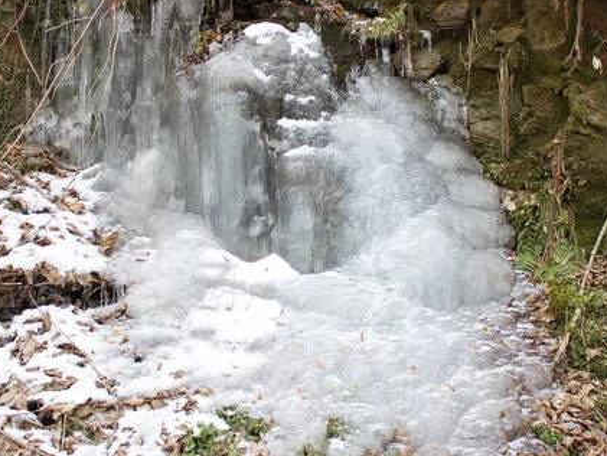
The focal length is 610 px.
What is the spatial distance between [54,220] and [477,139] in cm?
406

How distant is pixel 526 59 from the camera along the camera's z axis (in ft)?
20.0

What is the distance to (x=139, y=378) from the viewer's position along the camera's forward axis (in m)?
4.07

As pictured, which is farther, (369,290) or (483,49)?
(483,49)

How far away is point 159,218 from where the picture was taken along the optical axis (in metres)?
5.47

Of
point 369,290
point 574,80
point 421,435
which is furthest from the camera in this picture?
point 574,80

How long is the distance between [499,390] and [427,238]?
1.52 meters

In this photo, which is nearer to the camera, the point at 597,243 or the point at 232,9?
the point at 597,243

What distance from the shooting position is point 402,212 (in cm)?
544

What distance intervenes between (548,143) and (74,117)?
4789 mm

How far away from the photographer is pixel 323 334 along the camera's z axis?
4459 mm

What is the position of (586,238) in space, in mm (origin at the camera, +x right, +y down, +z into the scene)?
(2538, 97, 5470)

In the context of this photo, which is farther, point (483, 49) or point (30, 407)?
point (483, 49)

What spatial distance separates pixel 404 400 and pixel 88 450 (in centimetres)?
197

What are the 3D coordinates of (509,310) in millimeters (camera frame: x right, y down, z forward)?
(1645, 662, 4855)

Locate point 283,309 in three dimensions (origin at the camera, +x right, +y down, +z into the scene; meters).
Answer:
(-0.16, 0.63, 4.74)

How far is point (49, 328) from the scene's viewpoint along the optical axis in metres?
4.31

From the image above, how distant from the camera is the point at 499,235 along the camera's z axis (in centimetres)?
552

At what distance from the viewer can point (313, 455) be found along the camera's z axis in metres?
3.61

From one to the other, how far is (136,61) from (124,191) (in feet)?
4.67

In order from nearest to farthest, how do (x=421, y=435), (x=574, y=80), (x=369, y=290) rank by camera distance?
(x=421, y=435) → (x=369, y=290) → (x=574, y=80)

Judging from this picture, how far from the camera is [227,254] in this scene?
5272 millimetres

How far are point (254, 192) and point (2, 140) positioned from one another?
2963 mm
